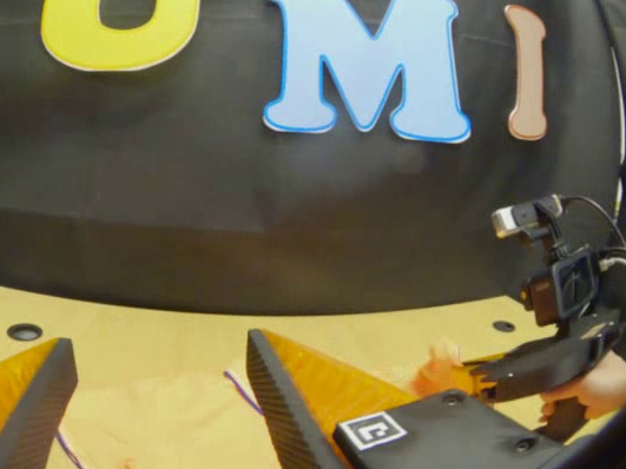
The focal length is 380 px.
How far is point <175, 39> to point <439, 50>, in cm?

approx. 52.7 cm

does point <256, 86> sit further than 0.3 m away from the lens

yep

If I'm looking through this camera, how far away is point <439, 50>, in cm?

approx. 66.6 cm

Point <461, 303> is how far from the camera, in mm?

approx. 828 mm

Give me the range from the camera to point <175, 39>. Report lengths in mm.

approx. 527 mm

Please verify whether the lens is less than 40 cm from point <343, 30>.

nope

